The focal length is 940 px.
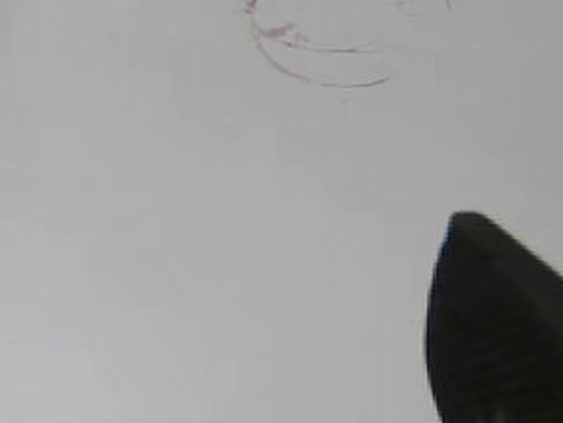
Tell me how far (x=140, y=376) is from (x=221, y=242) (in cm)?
6.1

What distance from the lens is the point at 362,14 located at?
440mm

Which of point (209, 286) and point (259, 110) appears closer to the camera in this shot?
point (209, 286)

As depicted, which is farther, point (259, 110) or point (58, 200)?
point (259, 110)

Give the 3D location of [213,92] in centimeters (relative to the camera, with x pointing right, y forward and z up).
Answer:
(-3.0, 40.9, 5.2)

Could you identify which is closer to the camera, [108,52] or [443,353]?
[443,353]

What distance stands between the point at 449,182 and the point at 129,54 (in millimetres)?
152

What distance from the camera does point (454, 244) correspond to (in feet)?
0.376

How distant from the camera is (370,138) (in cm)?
40.0

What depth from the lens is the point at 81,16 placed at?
1.417 ft

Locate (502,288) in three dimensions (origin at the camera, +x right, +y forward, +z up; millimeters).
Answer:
(23, 103, -8)

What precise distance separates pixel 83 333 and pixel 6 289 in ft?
0.116

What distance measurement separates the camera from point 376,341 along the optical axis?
1.153 feet

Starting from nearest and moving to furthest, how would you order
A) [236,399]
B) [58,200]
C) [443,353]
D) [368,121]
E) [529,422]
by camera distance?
[529,422] → [443,353] → [236,399] → [58,200] → [368,121]

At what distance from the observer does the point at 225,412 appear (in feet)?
1.096

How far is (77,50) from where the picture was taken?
42.0 centimetres

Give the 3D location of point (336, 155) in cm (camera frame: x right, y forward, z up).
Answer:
(2.3, 39.4, 2.3)

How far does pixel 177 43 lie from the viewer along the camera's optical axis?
0.425m

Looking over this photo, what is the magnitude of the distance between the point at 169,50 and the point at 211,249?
106 millimetres

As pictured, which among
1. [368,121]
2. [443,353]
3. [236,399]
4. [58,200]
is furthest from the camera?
[368,121]

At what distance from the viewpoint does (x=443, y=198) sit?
0.386 metres

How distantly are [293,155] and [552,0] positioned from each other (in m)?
0.156

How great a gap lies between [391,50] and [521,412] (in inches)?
13.48
